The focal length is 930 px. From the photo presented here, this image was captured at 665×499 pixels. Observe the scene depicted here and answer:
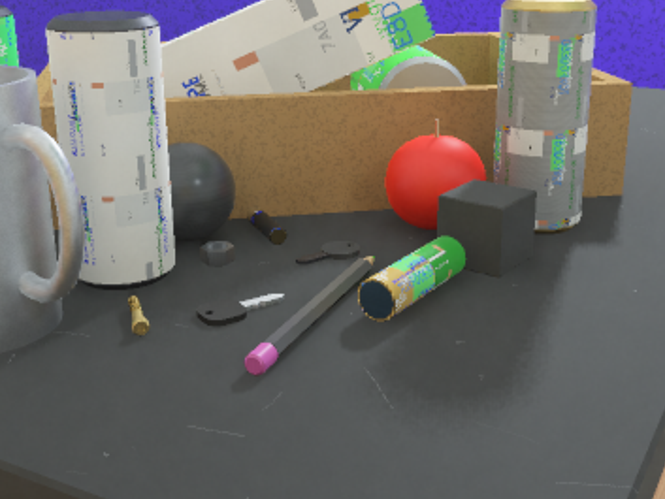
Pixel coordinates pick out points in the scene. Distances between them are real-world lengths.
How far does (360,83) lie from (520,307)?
349 millimetres

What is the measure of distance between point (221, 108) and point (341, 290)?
0.527 ft

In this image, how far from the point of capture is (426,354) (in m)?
0.401

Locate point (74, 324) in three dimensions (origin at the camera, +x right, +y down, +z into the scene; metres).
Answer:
(-0.120, 0.035, 0.435)

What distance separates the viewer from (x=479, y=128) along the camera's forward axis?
0.583 meters

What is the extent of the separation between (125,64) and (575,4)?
0.242 m

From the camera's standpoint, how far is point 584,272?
0.488 metres

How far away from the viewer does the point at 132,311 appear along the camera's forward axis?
17.10 inches

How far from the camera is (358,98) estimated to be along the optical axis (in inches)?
22.18

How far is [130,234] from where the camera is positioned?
1.510 feet

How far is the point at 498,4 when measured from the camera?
2.817 m

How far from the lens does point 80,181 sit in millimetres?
451

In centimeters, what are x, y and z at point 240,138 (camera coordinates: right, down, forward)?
(-5.6, -6.7, 56.0)
